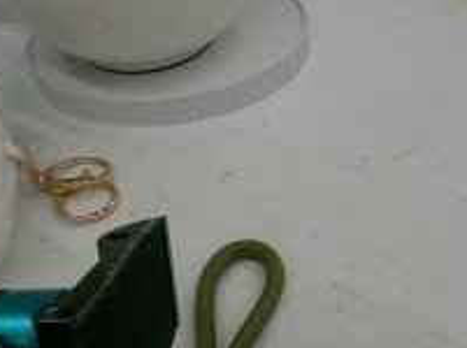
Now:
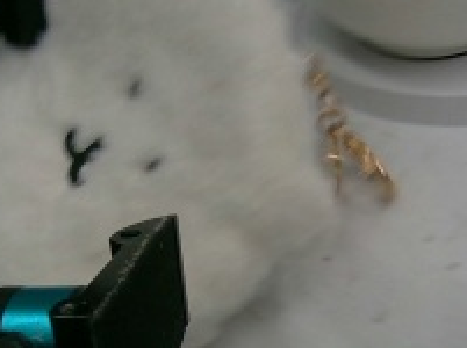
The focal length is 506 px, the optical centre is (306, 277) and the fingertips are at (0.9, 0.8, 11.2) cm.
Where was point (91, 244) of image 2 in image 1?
out of view
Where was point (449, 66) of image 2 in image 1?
[163, 75]
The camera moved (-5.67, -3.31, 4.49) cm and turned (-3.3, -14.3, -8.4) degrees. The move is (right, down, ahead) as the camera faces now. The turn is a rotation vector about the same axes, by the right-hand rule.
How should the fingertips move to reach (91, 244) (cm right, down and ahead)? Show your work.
Match in image 1: out of view, so can't triangulate
Depth ≈ 18.3 cm
Right of the camera = (x − centre x) × depth ÷ focal length = (91 − 306) × 18.3 ÷ 506 = -7.8 cm
Down from the camera = (y − centre y) × depth ÷ focal length = (244 − 277) × 18.3 ÷ 506 = -1.2 cm
From the fingertips = (right, down, depth) − fingertips = (-7.8, -1.2, 18.3) − (0.9, 0.8, 11.2) = (-8.7, -2.0, 7.1) cm
Would closing now pinch that exact spot? no
